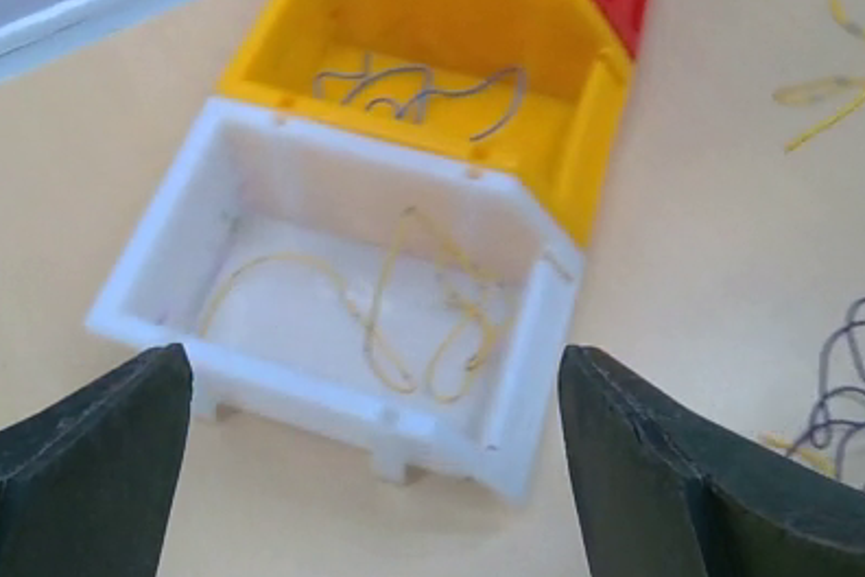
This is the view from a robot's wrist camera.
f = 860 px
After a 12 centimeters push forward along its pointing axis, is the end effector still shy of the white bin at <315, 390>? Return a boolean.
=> False
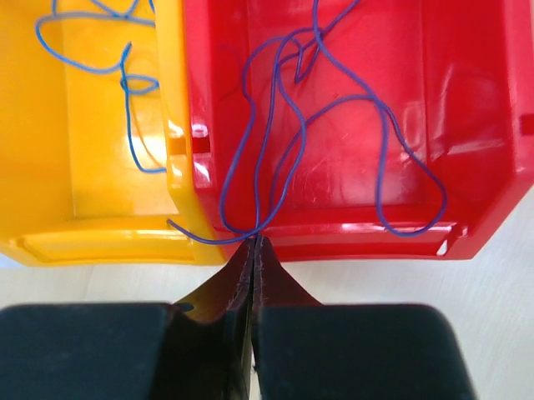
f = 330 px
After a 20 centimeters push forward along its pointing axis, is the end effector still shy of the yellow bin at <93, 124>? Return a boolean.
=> False
